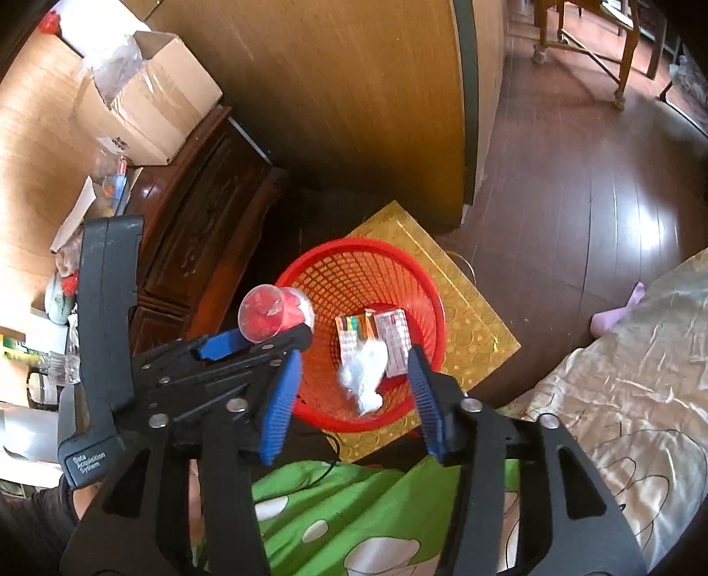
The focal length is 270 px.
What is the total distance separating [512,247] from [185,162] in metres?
0.712

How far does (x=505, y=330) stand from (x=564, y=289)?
0.916 feet

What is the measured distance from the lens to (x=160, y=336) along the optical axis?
0.421 meters

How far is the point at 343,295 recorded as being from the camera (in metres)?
0.417

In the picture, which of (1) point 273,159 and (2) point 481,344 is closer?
(2) point 481,344

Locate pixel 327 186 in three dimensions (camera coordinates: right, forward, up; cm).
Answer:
(-7.7, 71.2, 26.8)

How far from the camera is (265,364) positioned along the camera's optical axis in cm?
10.7

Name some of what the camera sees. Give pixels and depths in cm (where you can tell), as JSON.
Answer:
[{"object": "white wad", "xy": [365, 376]}, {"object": "cup", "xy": [270, 319], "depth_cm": 17.8}, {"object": "green blanket", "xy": [354, 509], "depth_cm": 24.0}]

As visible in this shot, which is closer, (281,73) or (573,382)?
(573,382)

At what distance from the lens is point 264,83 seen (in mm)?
373

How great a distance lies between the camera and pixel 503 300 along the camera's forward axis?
55.0 centimetres

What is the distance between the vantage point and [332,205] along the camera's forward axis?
74.0 cm

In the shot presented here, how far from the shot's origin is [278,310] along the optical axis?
178mm

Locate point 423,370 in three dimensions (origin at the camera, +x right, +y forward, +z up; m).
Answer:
(0.026, 0.099, -0.033)

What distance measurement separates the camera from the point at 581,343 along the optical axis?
0.448 meters

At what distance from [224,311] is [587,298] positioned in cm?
84.8

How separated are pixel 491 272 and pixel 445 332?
409 millimetres

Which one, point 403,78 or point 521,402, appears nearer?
point 403,78
